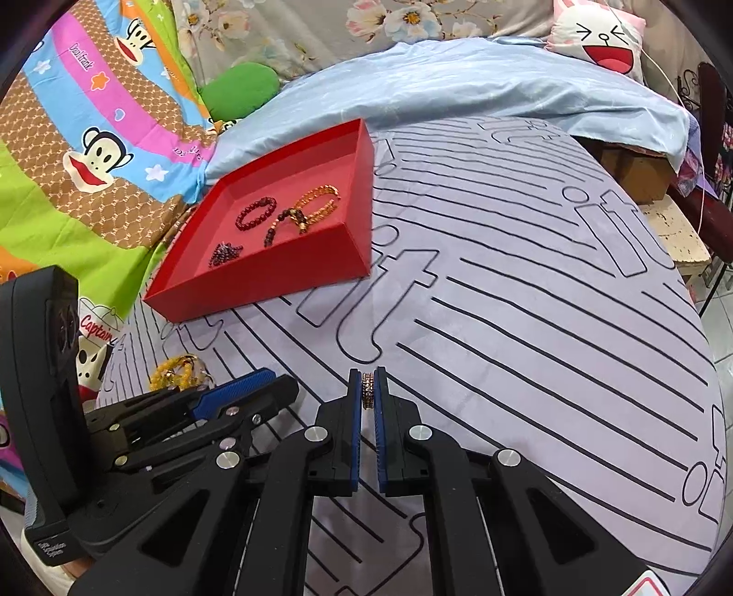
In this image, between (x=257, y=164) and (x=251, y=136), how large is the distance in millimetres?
260

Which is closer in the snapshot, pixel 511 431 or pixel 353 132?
pixel 511 431

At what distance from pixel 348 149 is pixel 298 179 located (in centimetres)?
8.0

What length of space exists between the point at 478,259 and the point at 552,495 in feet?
0.515

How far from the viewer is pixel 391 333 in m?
0.173

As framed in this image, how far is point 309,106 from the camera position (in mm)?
515

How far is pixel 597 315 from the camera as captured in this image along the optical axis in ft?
0.419

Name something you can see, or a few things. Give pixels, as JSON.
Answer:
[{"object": "patterned quilt", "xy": [91, 138]}, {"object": "studded gold ring", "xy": [367, 390]}]

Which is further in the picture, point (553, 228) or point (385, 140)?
point (385, 140)

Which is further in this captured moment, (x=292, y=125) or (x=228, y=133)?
(x=228, y=133)

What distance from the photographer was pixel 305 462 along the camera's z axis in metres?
0.066

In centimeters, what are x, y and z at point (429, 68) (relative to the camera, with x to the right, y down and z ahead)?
(14.4, -56.7, 48.1)

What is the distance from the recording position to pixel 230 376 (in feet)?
0.653

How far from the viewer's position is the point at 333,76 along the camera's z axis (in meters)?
0.771

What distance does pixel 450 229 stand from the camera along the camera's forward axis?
205 millimetres

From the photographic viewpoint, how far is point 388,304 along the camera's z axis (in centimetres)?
18.6

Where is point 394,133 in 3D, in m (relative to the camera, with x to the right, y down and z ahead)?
(0.037, -0.245, 0.344)

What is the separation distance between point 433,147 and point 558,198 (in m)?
0.165
